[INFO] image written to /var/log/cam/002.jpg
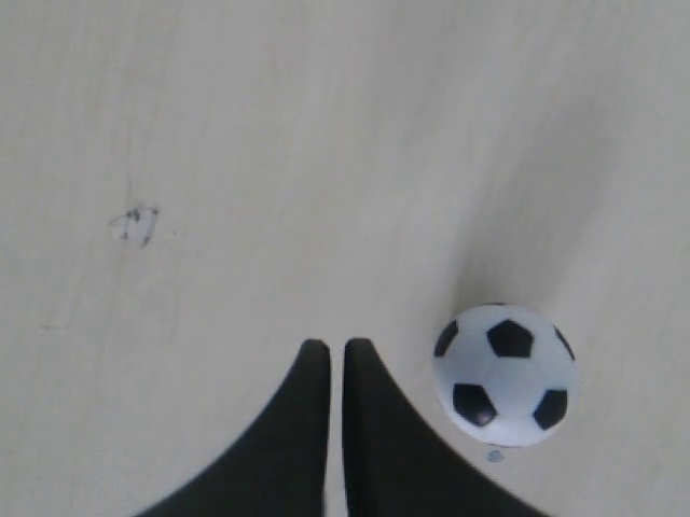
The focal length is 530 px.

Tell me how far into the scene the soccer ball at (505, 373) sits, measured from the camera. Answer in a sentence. I'd estimate 0.123m.
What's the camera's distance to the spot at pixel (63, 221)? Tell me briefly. 0.137m from the camera.
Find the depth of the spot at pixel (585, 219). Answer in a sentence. It's 0.150m away.
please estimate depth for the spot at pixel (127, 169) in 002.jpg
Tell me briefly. 0.135m or so.
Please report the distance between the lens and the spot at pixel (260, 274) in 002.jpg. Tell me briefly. 0.145m, roughly.
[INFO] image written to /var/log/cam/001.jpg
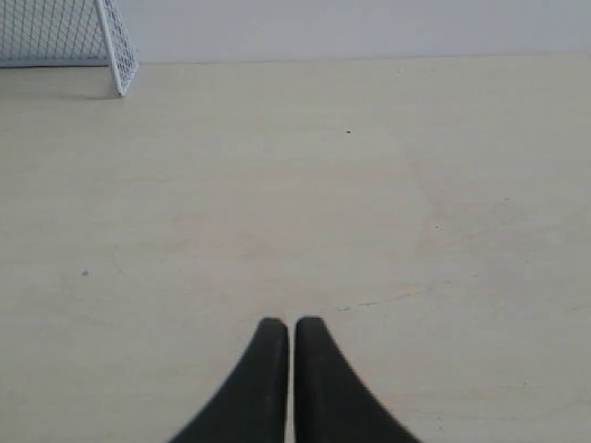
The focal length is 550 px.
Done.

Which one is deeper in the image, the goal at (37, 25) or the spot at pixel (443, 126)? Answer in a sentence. The farther one is the goal at (37, 25).
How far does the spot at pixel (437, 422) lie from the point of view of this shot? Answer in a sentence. The spot at pixel (437, 422) sits about 0.290m away.
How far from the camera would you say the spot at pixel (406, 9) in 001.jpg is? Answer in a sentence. I'd say 0.608m.
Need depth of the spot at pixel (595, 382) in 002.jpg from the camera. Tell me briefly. 0.162m, roughly.
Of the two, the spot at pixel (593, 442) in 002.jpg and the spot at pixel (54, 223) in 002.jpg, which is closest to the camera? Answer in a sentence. The spot at pixel (54, 223) in 002.jpg is nearer.
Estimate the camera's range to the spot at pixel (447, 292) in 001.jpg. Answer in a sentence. Its depth is about 0.360m.
